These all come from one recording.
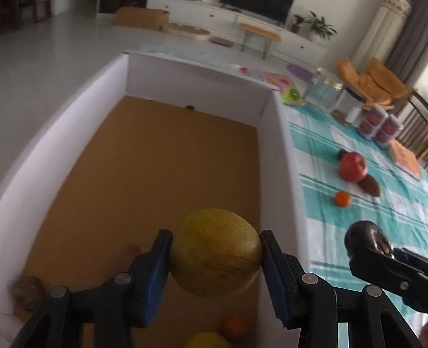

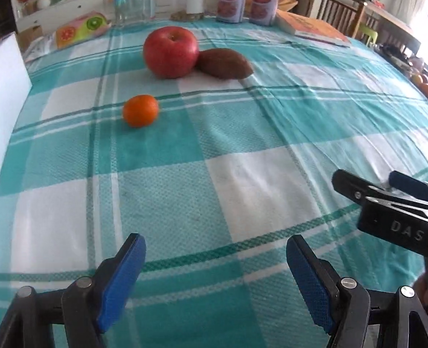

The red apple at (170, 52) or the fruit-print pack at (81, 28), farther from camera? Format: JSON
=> {"value": "fruit-print pack"}
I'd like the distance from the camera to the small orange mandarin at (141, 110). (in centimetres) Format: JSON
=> {"value_cm": 19}
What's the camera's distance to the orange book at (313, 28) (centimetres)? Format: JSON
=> {"value_cm": 45}
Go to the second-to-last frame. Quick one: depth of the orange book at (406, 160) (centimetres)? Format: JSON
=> {"value_cm": 60}
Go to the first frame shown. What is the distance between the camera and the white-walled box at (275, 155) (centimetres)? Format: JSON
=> {"value_cm": 31}
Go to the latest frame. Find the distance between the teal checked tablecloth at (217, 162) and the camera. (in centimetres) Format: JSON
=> {"value_cm": 19}
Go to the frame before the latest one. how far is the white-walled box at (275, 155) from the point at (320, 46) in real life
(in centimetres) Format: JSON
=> {"value_cm": 278}
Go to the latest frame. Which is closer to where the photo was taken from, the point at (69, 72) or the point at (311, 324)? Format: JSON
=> {"value": "point at (311, 324)"}
